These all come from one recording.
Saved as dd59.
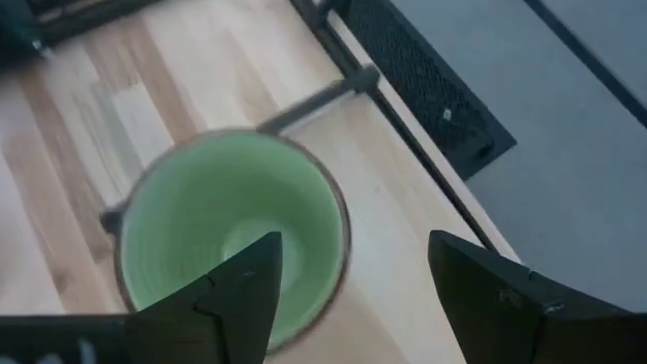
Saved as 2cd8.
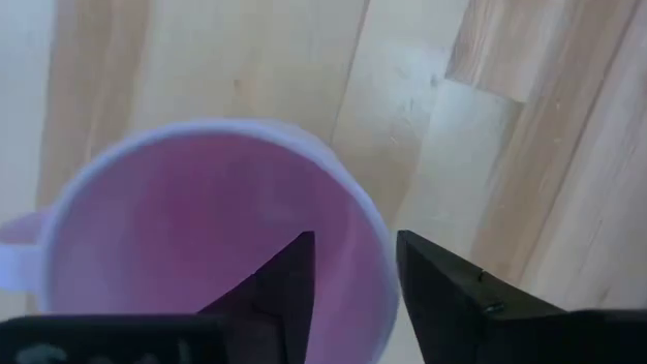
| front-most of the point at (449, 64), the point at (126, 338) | the point at (126, 338) |
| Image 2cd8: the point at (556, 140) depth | 0.173 m |
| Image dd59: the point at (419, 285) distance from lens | 0.224 m |
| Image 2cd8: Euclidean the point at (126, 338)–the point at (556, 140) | 0.202 m |
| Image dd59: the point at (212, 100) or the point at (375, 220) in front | the point at (375, 220) |
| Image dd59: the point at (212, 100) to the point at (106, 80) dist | 0.139 m |
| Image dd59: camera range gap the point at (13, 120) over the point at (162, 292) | 0.274 m |
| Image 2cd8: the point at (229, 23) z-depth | 0.153 m |
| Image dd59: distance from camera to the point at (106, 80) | 0.425 m |
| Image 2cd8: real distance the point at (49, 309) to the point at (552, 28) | 0.221 m |
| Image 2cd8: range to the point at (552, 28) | 0.161 m |
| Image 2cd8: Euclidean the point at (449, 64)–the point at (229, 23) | 0.105 m |
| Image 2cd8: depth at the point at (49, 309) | 0.079 m |
